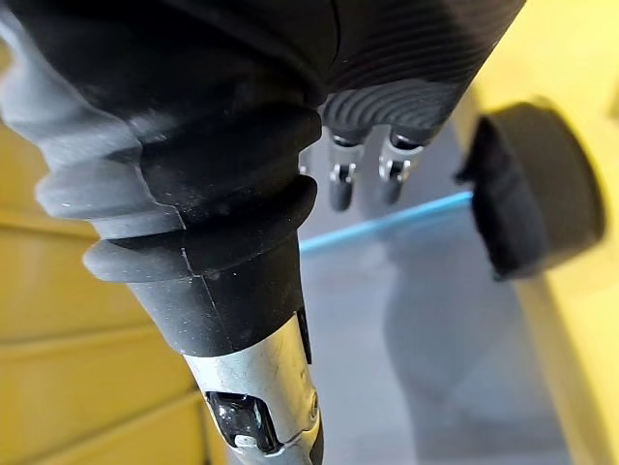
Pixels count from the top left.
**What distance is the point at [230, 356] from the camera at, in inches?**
3.2 in.

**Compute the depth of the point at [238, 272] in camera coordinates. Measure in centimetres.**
6.9 cm.

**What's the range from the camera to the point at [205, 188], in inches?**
2.2 in.

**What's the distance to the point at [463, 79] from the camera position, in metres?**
0.084 m.

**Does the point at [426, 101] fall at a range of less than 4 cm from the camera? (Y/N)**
N.

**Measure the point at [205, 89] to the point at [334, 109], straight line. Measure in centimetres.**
6.0 cm.

